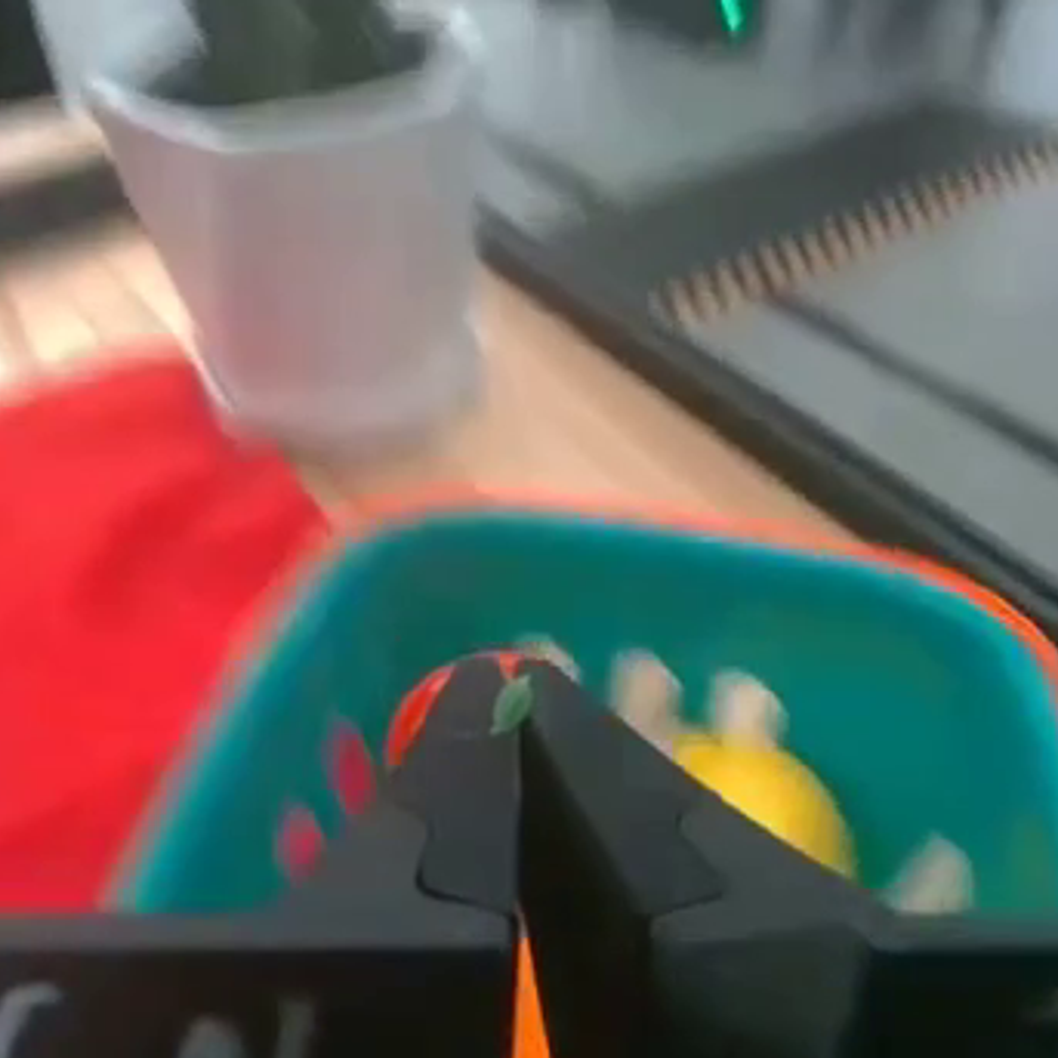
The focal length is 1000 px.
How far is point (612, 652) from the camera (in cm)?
27.2
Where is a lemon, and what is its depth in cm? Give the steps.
Location: (766, 785)
Edge pixels: (692, 735), (851, 841)
Apparent span = sqrt((851 - 692)^2 + (841 - 735)^2) = 191 px
Physical span ≈ 4.6 cm
Depth = focal length * physical span / apparent span = 1000 * 4.6 / 191 = 24.1 cm
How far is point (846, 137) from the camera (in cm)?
268.5
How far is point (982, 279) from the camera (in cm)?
212.9
